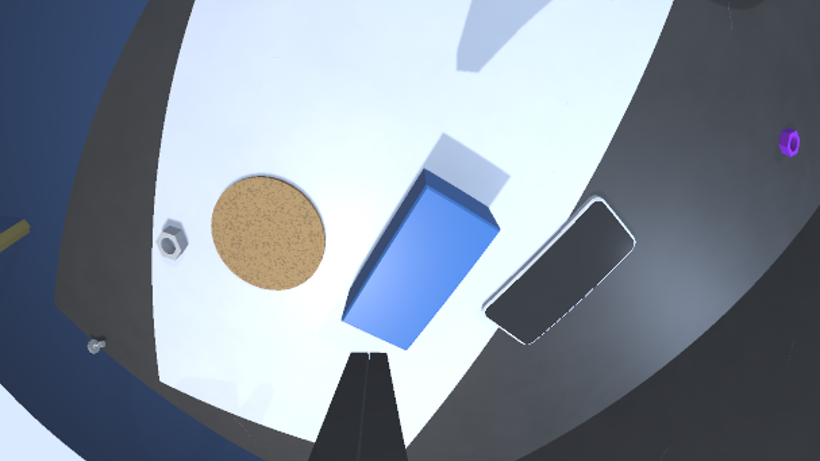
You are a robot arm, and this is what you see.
distance from fingertips to the coaster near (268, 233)? Give it in cm. Leave out the unit. Answer: 19.1
For the TCP to reach the nut near (785, 142), what translation is needed in the TCP frame? Give it in cm. Leave out the unit. Positive means right and down and forward. Answer: +40.3, -10.1, +14.6
Which of the nut near (166, 244) and the spot at pixel (511, 166) sits nearer to my fingertips? Answer: spot at pixel (511, 166)
How much approach distance remains between the fingertips and the phone? Give it in cm. Leave out the unit. Answer: 15.2
In gripper coordinates, how is the spot at pixel (522, 118) offset from the fingertips? Give it in cm. Leave out the unit. Use signs: + is right and down and forward. Answer: +9.7, -6.7, +16.3
